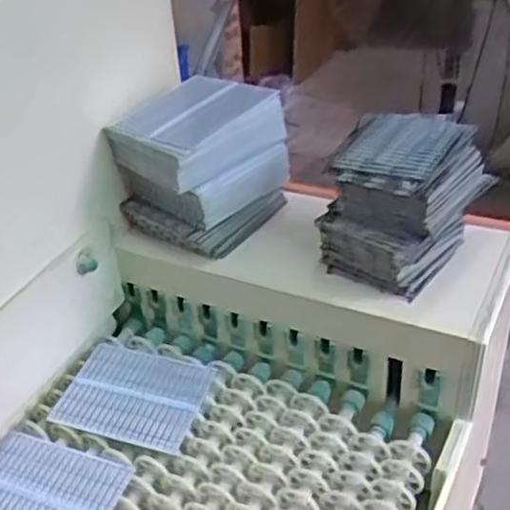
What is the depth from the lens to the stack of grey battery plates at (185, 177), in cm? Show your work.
Opposite edges: (113, 161), (289, 161)
True size across the view ≈ 20.0 cm
Apparent size = 289 - 113 = 176 px
Focal length ≈ 710 px
Distance = focal length × true size / apparent size = 710 × 20.0 / 176 = 80.7 cm
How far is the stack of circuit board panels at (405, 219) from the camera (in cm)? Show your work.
Opposite edges: (445, 114), (374, 287)
True size across the view ≈ 18.7 cm
Apparent size = √((445 - 374)² + (287 - 114)²) = 187 px
Distance = focal length × true size / apparent size = 710 × 18.7 / 187 = 71.0 cm
